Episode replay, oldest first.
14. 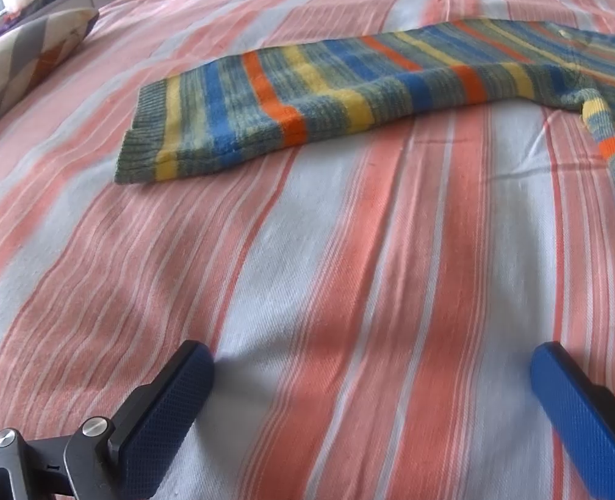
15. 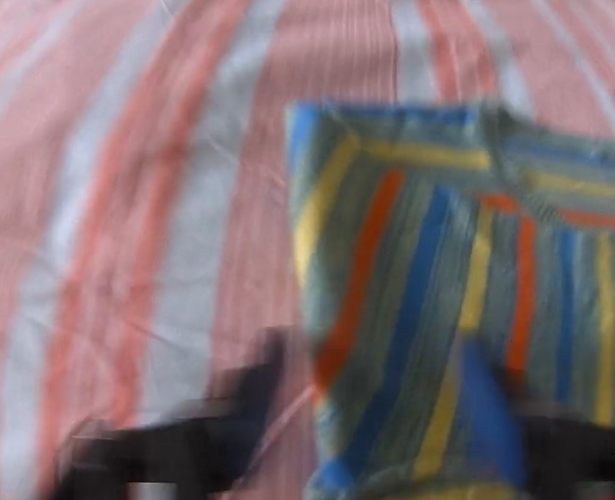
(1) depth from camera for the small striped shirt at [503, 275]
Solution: 14cm
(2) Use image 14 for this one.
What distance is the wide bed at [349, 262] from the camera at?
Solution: 11cm
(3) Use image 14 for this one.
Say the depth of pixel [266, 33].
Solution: 24cm
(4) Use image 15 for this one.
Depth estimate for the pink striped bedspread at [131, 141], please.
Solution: 17cm
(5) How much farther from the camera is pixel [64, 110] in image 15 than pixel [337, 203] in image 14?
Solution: 5cm
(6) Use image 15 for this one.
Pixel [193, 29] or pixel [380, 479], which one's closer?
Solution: pixel [380, 479]
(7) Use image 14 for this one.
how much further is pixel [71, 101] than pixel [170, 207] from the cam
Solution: 10cm
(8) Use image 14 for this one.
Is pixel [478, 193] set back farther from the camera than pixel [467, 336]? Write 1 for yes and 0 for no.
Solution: 1
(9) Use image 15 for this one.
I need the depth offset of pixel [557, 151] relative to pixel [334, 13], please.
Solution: -4cm
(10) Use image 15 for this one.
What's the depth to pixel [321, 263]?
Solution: 14cm
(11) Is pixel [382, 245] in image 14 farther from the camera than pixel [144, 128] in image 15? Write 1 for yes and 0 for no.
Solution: 0
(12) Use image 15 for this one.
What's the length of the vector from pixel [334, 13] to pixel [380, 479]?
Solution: 27cm
